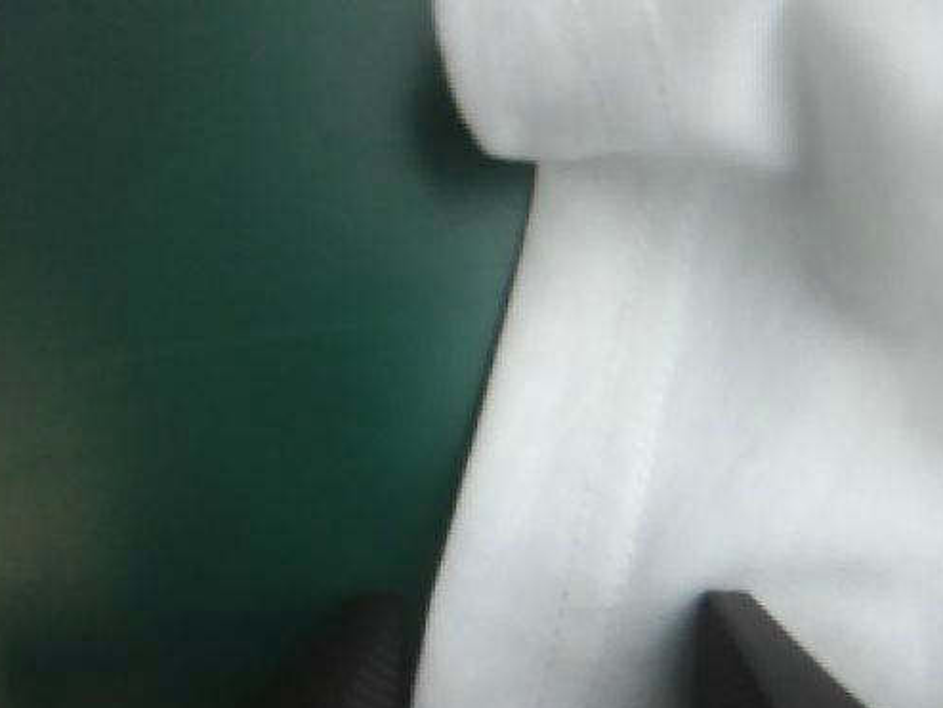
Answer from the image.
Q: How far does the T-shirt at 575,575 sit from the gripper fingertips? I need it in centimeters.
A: About 1.2 centimeters.
